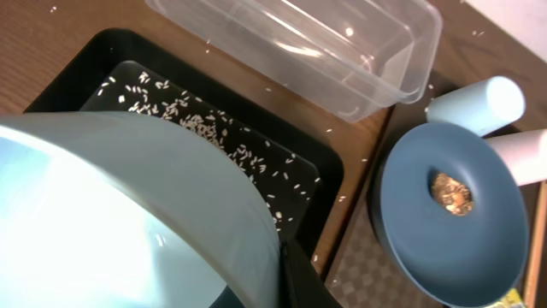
Q: Tell me the distance from the viewpoint to pixel (x=455, y=239).
A: 2605 mm
B: 1324 mm
C: 342 mm
D: 673 mm
A: C
Q: What depth does the camera see pixel (x=299, y=197) at?
A: 133 mm
B: 202 mm
C: 307 mm
A: C
Q: What's the depth of pixel (x=285, y=207) in this frame?
A: 1203 mm
B: 476 mm
C: 757 mm
D: 300 mm
A: D
Q: Of pixel (x=487, y=218) and pixel (x=222, y=247), which lies nearer to the camera?
A: pixel (x=222, y=247)
B: pixel (x=487, y=218)
A: A
Q: How far is pixel (x=425, y=198) from me, looking through this camera?
A: 345 mm
B: 163 mm
A: A
